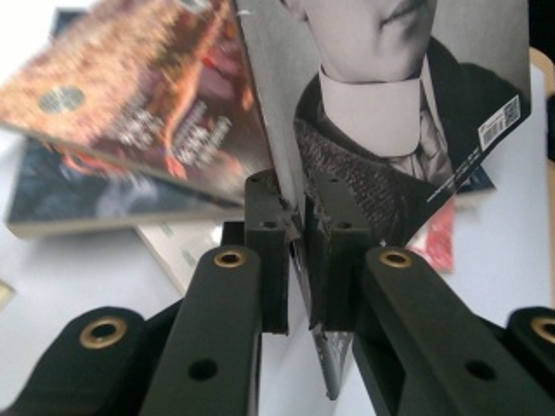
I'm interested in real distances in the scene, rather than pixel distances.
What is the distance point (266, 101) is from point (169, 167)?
0.354 ft

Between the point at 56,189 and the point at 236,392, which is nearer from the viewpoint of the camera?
the point at 236,392

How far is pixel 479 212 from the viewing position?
247 mm

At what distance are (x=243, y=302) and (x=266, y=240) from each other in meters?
0.023

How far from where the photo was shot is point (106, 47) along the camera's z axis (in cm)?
23.6

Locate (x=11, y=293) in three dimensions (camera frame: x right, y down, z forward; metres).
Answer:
(-0.126, 0.041, 0.173)

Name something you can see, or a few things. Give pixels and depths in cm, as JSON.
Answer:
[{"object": "magazine", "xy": [418, 104], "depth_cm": 16.6}]

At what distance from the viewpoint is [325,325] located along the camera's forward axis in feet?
0.290

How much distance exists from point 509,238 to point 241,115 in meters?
0.182

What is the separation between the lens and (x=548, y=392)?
5.3cm

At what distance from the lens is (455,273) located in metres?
0.218

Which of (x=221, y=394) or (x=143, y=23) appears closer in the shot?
(x=221, y=394)

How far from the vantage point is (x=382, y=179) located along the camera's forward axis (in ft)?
0.531

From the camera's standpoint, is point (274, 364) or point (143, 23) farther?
point (143, 23)

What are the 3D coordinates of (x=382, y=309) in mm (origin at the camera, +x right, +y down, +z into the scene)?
(19, 18, 67)

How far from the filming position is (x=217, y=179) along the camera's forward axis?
190 mm

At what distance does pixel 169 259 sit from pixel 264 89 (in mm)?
110

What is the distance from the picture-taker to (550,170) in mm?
310
